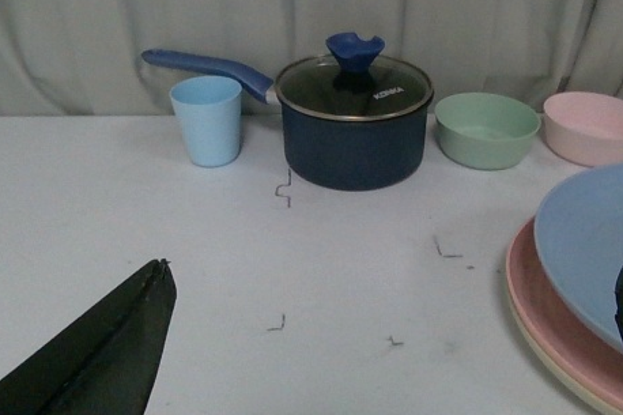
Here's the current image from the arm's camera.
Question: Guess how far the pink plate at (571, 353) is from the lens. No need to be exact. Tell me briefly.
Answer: Close to 15 inches.

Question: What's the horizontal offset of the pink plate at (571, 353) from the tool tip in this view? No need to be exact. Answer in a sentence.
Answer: My estimate is 6 inches right.

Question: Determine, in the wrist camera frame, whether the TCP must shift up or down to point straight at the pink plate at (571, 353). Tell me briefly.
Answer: Should be down.

